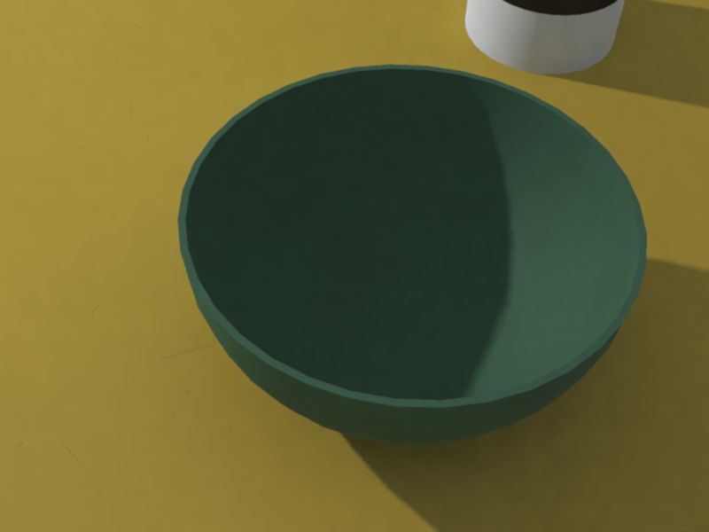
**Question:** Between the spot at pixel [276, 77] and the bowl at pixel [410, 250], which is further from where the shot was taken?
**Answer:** That would be the spot at pixel [276, 77].

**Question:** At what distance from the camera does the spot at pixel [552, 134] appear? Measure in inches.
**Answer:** I'd estimate 18.8 inches.

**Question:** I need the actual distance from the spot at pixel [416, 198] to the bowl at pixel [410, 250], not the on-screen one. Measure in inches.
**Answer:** ~1.0 inches

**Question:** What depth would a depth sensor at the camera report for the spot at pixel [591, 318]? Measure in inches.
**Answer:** Roughly 17.6 inches from the viewpoint.

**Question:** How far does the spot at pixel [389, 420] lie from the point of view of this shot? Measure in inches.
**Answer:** It's roughly 14.9 inches from the lens.

